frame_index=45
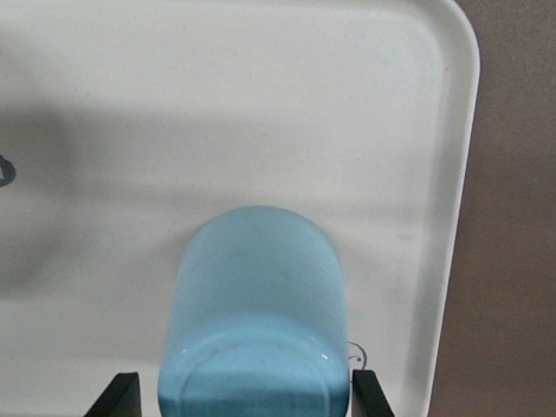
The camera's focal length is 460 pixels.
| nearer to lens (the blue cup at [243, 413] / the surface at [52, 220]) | the blue cup at [243, 413] |
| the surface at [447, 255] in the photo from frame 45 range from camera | 20.6 cm |
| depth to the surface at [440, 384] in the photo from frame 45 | 22.7 cm |
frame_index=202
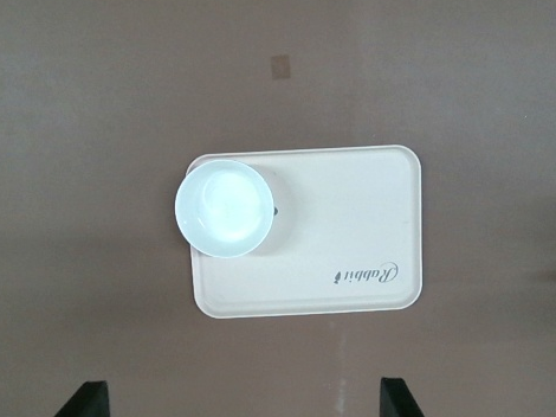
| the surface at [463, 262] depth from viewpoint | 61.9 cm |
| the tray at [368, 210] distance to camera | 60.8 cm |
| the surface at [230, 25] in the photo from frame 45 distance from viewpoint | 17.9 cm |
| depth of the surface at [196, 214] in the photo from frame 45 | 19.9 cm |
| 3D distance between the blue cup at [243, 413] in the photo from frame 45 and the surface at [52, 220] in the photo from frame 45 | 12.2 cm |
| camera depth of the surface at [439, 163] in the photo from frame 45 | 19.6 cm |
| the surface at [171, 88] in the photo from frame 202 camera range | 58.9 cm |
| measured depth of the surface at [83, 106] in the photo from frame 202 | 59.1 cm |
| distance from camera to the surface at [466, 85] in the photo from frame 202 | 59.2 cm |
